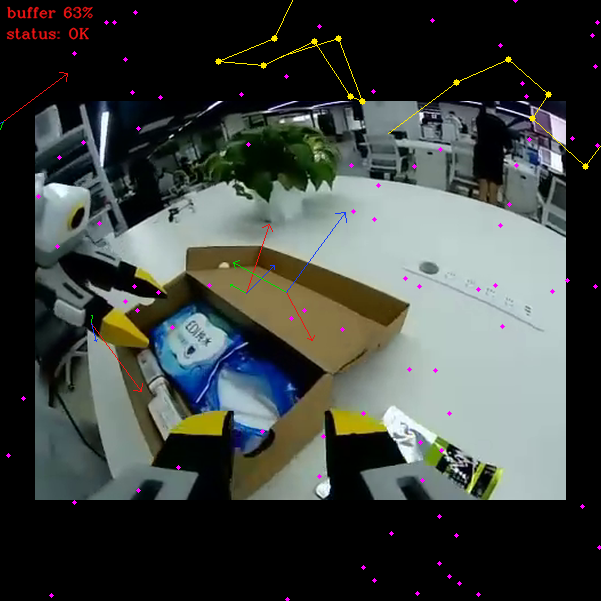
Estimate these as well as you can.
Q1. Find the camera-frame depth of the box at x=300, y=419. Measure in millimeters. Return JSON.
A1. {"result_mm": 171}

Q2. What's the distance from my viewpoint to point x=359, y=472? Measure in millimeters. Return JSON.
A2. {"result_mm": 52}

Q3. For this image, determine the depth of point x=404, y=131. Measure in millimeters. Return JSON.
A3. {"result_mm": 3864}

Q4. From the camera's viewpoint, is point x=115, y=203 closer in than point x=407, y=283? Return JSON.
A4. {"result": false}

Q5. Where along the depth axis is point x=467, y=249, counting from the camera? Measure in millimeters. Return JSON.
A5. {"result_mm": 432}

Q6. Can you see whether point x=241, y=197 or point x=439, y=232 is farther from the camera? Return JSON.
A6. {"result": "point x=241, y=197"}

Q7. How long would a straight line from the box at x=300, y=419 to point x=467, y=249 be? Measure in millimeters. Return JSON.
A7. {"result_mm": 499}

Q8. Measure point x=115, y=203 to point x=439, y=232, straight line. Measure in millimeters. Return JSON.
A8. {"result_mm": 2285}

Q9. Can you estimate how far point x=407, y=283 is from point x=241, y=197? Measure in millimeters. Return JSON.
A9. {"result_mm": 944}

